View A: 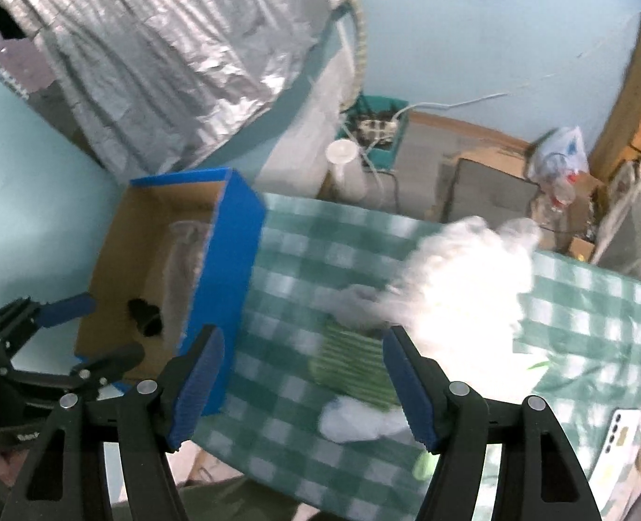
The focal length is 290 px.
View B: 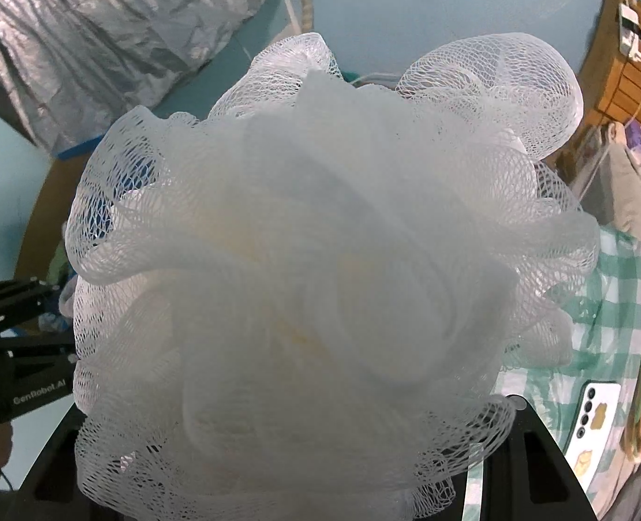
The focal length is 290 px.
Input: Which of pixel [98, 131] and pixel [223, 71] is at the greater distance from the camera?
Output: pixel [223, 71]
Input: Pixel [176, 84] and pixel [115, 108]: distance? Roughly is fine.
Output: around 13 centimetres
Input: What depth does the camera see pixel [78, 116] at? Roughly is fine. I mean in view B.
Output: around 31 centimetres
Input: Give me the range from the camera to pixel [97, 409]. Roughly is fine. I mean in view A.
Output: around 6 centimetres
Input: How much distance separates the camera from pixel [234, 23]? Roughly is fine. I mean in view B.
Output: around 48 centimetres
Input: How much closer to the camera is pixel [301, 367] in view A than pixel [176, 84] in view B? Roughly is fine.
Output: 8 centimetres
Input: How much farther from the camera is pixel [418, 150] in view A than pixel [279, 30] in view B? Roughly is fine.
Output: 35 centimetres
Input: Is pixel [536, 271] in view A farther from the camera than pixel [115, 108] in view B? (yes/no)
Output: no
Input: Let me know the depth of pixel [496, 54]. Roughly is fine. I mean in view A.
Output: around 72 centimetres
